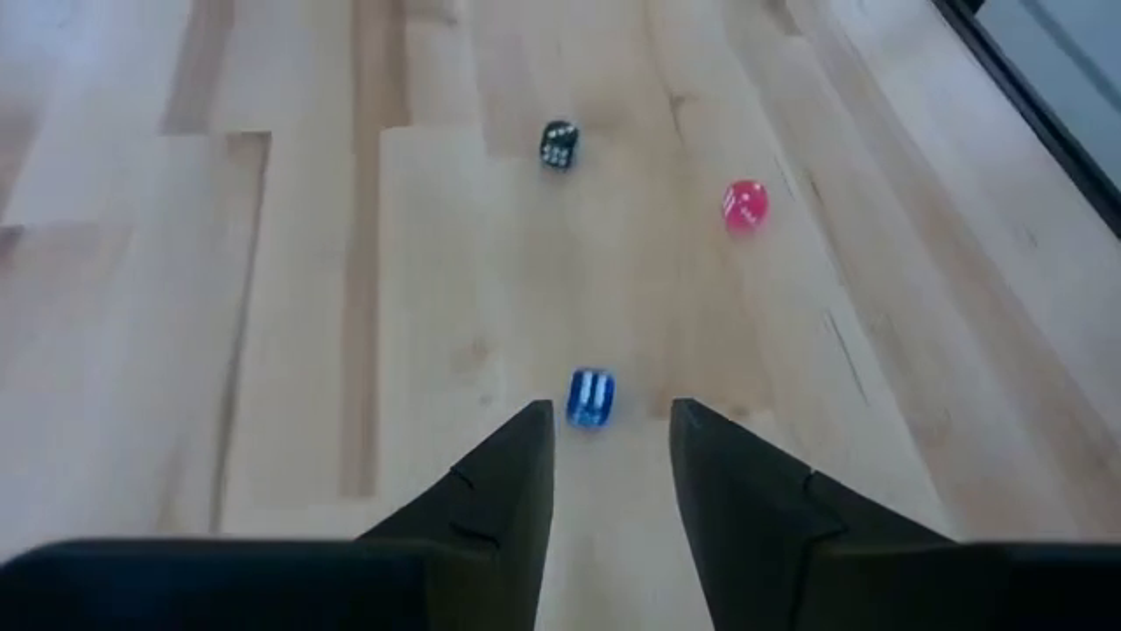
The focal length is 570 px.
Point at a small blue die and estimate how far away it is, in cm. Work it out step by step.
Pixel: (592, 382)
Opposite edges: (585, 428), (595, 371)
Apparent span = √((595 − 585)² + (428 − 371)²) = 58 px
Actual span ≈ 1.8 cm
Distance = focal length × actual span / apparent span = 570 × 1.8 / 58 = 17.7 cm
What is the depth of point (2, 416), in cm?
16.8
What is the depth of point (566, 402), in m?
0.19
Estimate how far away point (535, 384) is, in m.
0.19
